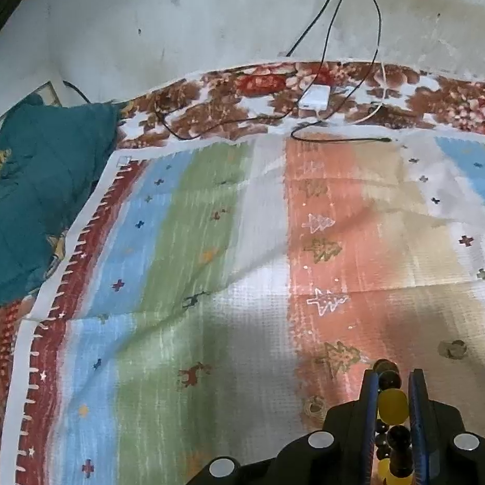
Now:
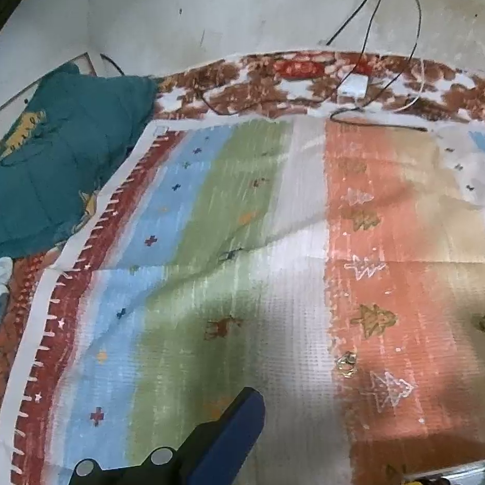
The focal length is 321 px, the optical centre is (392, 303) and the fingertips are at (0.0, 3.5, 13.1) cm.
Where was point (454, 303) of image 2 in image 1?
[420, 332]
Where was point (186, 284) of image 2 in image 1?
[153, 333]
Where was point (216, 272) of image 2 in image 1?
[181, 320]
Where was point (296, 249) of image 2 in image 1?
[258, 287]
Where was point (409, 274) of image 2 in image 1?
[373, 305]
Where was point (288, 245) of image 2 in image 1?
[250, 284]
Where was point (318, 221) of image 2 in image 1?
[278, 255]
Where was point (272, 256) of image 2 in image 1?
[234, 298]
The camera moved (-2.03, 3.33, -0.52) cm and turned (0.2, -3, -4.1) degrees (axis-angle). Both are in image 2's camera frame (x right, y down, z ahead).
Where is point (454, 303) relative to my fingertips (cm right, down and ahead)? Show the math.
In image 1: (420, 332)
Lens distortion: small
Without the rotation = (420, 332) rotated by (-0.2, 3, 4.1) degrees = (435, 336)
Disparity in y = 336 - 303 = 33 px
Pixels from centre = 336 - 303 = 33 px
Depth = (focal length × move down - pixels from centre × move ahead) / disparity = (321 × 3.33 - 33 × (-0.52)) / 33 = (1068.93 - (-17.16)) / 33 = 1086.09 / 33 = 32.9 cm
Right of the camera = (x - centre x) × depth / focal length = (454 - 392) × 32.9 / 321 = 6.4 cm
Down from the camera = (y - centre y) × depth / focal length = (303 - 303) × 32.9 / 321 = 0.0 cm
Offset = (right, down, depth) - fingertips = (6.4, 0.0, 32.9) - (0.0, 3.5, 13.1) = (6.4, -3.5, 19.8) cm
Between the fingers? no
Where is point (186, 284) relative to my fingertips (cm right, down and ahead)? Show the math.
In image 1: (153, 333)
Lens distortion: too large to triangulate
Depth by eye ≈ 27.2 cm
Right of the camera ≈ -20.6 cm
Down from the camera ≈ -1.9 cm
Offset = (right, down, depth) - fingertips = (-20.6, -1.9, 27.2) - (0.0, 3.5, 13.1) = (-20.6, -5.4, 14.1) cm
Between the fingers? no
